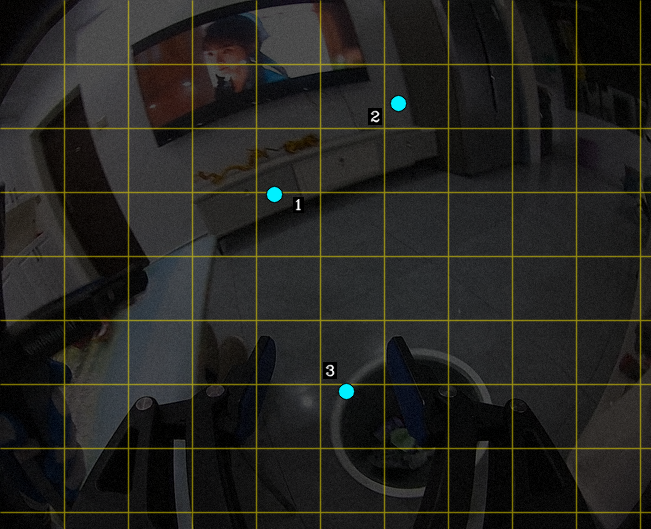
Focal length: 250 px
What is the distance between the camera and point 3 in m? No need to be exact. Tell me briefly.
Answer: 0.4 meters.
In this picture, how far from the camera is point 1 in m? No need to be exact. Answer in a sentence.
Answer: It's 1.5 meters away.
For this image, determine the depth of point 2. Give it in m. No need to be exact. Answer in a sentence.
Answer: It's 1.7 meters away.
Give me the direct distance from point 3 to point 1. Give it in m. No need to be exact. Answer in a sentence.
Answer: My estimate is 1.3 meters.
